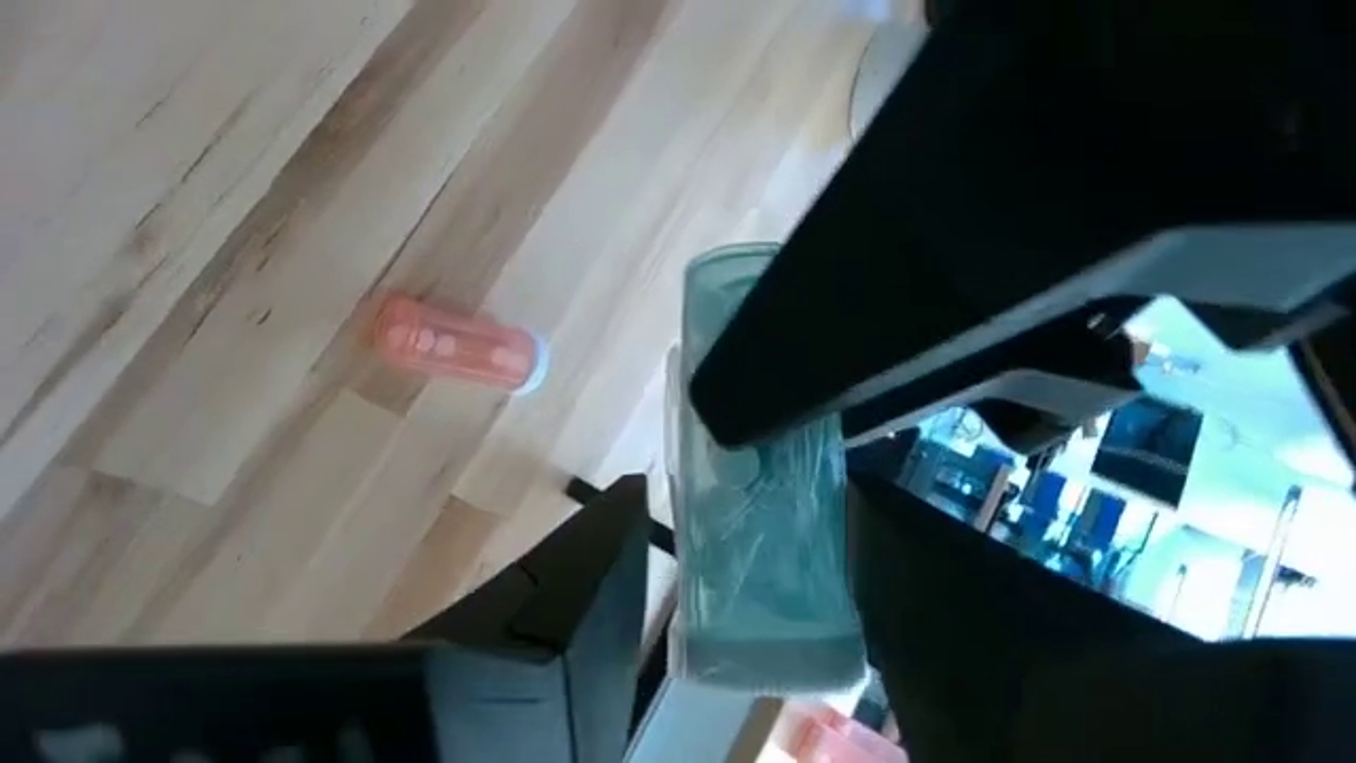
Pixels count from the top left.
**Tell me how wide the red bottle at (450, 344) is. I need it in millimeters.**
Something like 24 mm.

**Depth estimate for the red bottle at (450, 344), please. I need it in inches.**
10.1 in or so.

